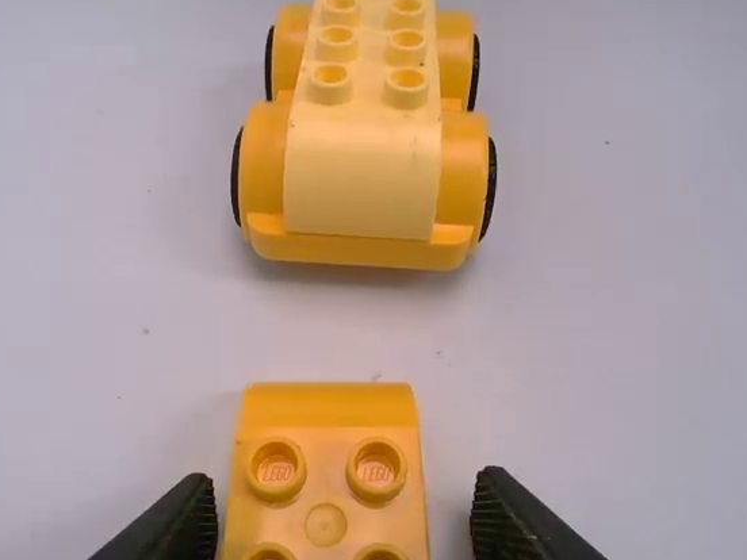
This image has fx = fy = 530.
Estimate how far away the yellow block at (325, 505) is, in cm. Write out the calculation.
Physical span ~ 3.1 cm
Edge pixels: (228, 505), (425, 505)
Span in the image = 425 - 228 = 197 px
Distance from the camera = focal length * physical span / span in the image = 530 * 3.1 / 197 = 8.3 cm
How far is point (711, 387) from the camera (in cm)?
11.8
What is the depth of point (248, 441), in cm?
8.8
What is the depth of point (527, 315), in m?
0.129
